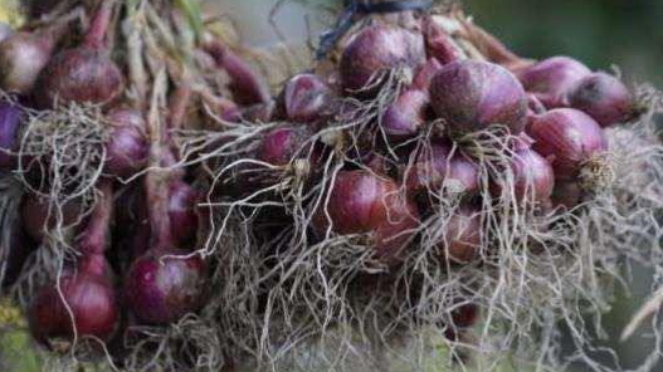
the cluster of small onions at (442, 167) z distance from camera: 32 in
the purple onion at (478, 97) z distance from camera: 32 in
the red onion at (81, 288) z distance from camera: 35 in
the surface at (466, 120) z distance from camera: 32 in
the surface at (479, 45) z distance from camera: 38 in
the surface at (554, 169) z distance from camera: 34 in
